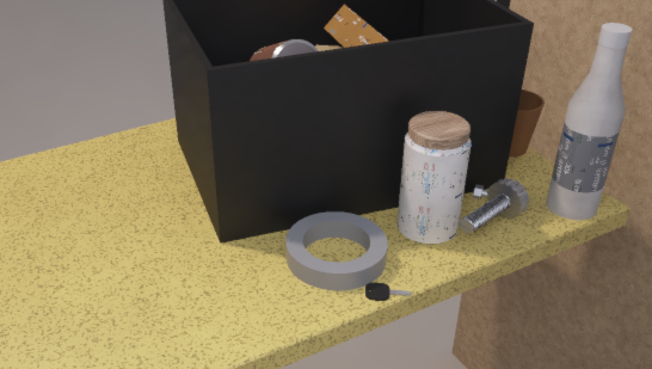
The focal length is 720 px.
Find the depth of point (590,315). about 1.430 m
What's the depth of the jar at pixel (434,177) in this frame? about 0.792 m
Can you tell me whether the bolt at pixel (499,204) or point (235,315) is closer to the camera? point (235,315)
